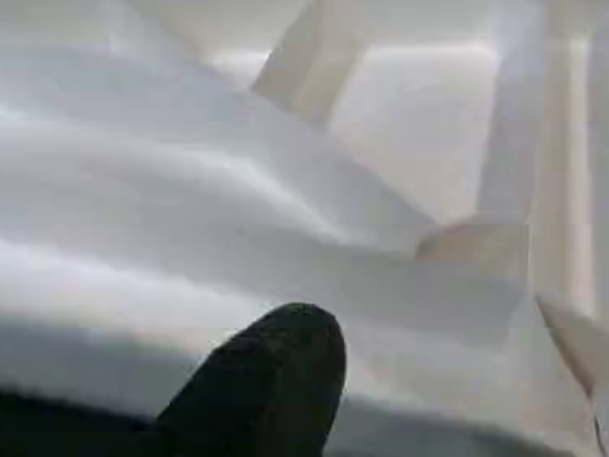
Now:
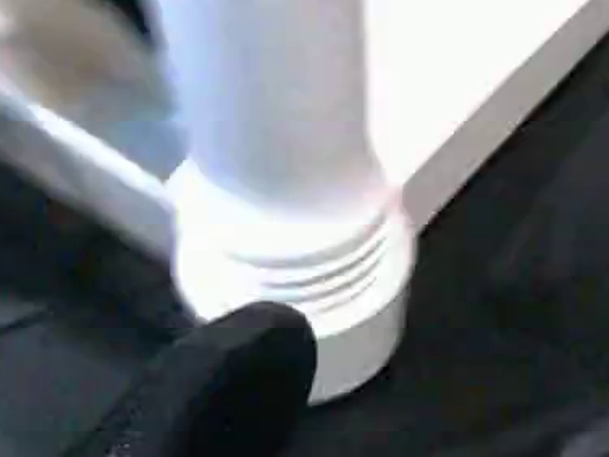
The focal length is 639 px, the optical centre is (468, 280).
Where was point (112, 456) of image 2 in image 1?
on the gripper
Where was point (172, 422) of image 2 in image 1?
on the gripper
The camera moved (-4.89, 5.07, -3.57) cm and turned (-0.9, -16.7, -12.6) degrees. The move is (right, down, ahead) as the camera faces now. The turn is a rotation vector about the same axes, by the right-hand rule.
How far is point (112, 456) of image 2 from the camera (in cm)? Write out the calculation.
Same point in image 1: it moves with the camera, so can't triangulate
Depth by eye ~ 6.5 cm
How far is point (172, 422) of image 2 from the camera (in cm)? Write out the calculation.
Same point in image 1: it moves with the camera, so can't triangulate
Depth by eye ~ 7.0 cm
